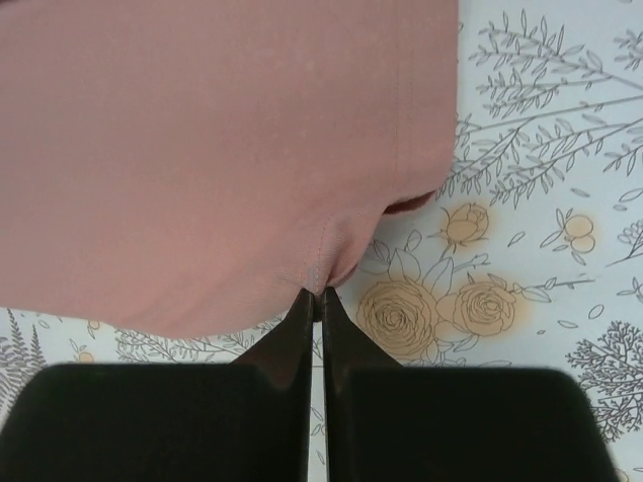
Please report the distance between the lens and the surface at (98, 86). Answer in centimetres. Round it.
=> 23 cm.
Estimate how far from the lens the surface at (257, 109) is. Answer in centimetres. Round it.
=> 20 cm.
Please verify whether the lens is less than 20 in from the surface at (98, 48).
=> Yes.
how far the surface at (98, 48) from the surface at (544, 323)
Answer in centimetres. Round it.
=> 27 cm.
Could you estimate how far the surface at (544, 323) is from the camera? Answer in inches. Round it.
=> 7 in.
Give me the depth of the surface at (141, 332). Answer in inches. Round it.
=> 10 in.
